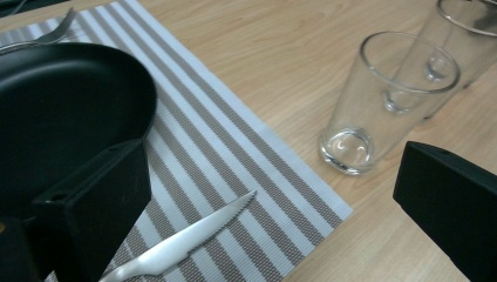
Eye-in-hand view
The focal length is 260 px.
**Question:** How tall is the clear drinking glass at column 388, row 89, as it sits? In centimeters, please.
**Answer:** 11 centimeters.

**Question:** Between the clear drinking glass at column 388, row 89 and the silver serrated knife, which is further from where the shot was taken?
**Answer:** The silver serrated knife.

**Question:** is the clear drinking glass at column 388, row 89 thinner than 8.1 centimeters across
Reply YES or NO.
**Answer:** YES.

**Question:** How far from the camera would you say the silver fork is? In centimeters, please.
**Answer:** 33 centimeters.

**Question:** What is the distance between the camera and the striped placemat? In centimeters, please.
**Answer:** 25 centimeters.

